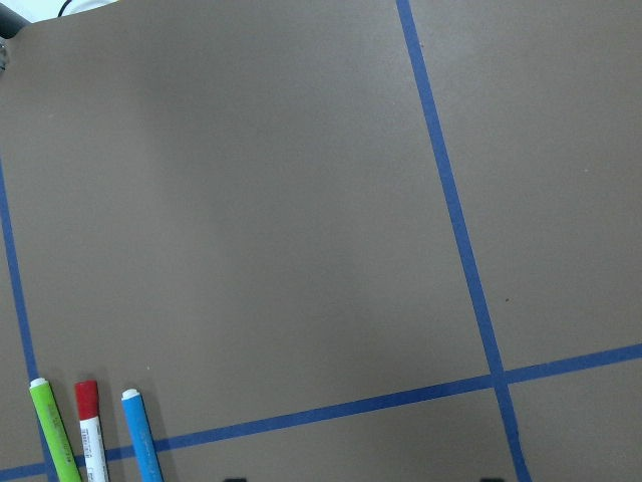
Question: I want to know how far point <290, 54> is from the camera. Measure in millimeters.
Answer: 397 millimeters

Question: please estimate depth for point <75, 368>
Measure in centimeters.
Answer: 41.3 centimeters

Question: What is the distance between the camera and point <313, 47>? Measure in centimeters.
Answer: 39.4 centimeters

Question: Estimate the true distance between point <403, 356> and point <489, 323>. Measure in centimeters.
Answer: 7.1 centimeters

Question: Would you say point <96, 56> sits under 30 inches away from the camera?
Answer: yes

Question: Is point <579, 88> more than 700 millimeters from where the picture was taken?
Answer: no

